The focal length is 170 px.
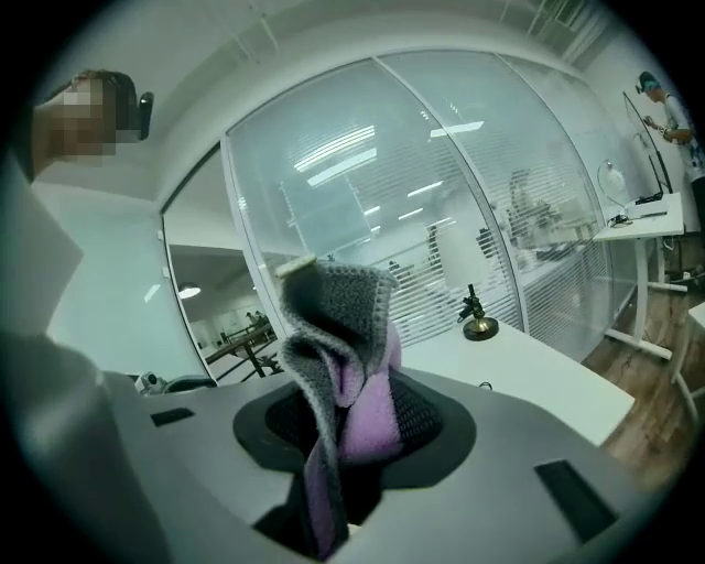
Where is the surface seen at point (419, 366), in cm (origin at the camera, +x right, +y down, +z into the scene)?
(21.4, 28.1, 50.2)

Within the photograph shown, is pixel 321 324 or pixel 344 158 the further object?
pixel 344 158

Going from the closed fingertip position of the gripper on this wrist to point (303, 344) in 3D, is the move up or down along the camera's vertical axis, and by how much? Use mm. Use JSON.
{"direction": "up", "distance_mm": 25}

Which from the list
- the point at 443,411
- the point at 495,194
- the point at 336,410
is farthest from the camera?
the point at 495,194

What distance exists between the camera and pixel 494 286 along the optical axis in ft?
2.01

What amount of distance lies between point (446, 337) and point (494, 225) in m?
0.52

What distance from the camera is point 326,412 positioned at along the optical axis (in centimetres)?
6.4

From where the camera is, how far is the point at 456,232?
44.2 centimetres

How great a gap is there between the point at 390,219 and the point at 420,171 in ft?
0.86

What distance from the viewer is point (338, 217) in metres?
0.69

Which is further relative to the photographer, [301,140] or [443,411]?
[301,140]

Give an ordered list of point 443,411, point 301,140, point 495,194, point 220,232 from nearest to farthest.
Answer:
point 443,411, point 495,194, point 301,140, point 220,232

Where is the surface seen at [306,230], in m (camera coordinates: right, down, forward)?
(-0.222, -0.237, 0.722)

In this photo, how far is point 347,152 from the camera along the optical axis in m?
0.65

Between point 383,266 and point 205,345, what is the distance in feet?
13.19

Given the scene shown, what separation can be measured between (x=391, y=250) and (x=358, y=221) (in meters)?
0.19

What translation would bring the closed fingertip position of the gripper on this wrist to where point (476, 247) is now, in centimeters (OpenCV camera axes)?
(36.8, -15.9, 32.0)

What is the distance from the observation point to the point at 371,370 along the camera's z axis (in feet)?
0.25

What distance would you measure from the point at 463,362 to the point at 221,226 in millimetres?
2753

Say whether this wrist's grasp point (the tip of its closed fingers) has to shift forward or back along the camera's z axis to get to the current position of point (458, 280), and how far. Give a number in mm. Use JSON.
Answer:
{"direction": "forward", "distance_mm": 354}

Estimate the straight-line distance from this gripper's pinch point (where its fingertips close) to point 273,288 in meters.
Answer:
0.74

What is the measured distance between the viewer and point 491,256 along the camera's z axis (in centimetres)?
60.0

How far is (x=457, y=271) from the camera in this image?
460mm

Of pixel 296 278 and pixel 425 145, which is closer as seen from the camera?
pixel 296 278

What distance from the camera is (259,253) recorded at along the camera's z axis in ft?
2.40

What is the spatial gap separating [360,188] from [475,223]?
515mm

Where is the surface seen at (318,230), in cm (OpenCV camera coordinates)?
(-16.3, -23.2, 71.4)
